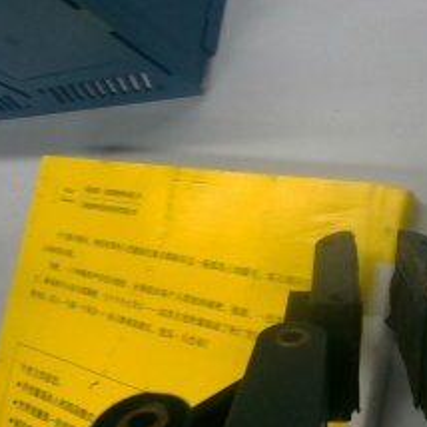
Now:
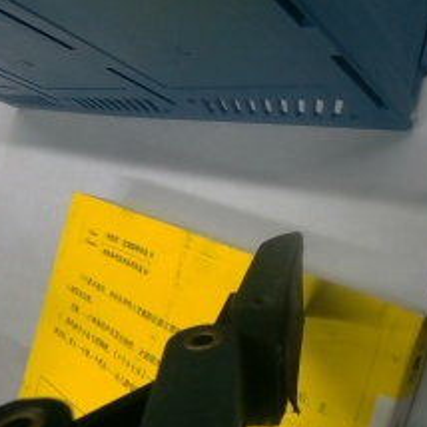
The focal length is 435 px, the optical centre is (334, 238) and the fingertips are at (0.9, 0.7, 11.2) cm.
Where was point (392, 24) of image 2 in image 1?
[163, 15]
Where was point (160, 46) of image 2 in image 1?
out of view
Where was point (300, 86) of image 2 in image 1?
[107, 64]
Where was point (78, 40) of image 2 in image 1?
out of view
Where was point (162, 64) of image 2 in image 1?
[2, 55]
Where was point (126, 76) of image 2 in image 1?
out of view
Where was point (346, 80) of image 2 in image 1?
[133, 53]
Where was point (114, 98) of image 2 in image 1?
out of view
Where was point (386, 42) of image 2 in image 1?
[158, 26]
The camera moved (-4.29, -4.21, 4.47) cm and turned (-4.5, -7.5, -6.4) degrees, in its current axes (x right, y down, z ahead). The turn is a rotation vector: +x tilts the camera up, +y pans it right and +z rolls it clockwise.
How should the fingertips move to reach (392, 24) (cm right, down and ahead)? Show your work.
Same point in image 1: (163, 15)
Lens distortion: small
Without the rotation = (163, 15) rotated by (4.5, 7.5, 6.4) degrees = (247, -35)
Parallax in x = 247 − 392 = -145 px
Pixels from centre = 247 − 334 = -87 px
Depth = (focal length × move right − pixels from centre × move ahead) ÷ parallax = (435 × (-4.29) − (-87) × 4.47) ÷ (-145) = (-1866.15 − (-388.89)) ÷ (-145) = -1477.26 ÷ (-145) = 10.2 cm
Right of the camera = (x − centre x) × depth ÷ focal length = (392 − 334) × 10.2 ÷ 435 = 1.4 cm
Down from the camera = (y − centre y) × depth ÷ focal length = (24 − 238) × 10.2 ÷ 435 = -5.0 cm
From the fingertips = (right, down, depth) − fingertips = (1.4, -5.0, 10.2) − (0.9, 0.7, 11.2) = (0.5, -5.7, -1.0) cm
Between the fingers? no
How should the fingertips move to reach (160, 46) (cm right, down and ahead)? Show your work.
Same point in image 1: out of view, so can't triangulate
Depth ≈ 10.4 cm
Right of the camera = (x − centre x) × depth ÷ focal length = (160 − 334) × 10.4 ÷ 435 = -4.2 cm
Down from the camera = (y − centre y) × depth ÷ focal length = (46 − 238) × 10.4 ÷ 435 = -4.6 cm
From the fingertips = (right, down, depth) − fingertips = (-4.2, -4.6, 10.4) − (0.9, 0.7, 11.2) = (-5.1, -5.3, -0.8) cm
Between the fingers? no
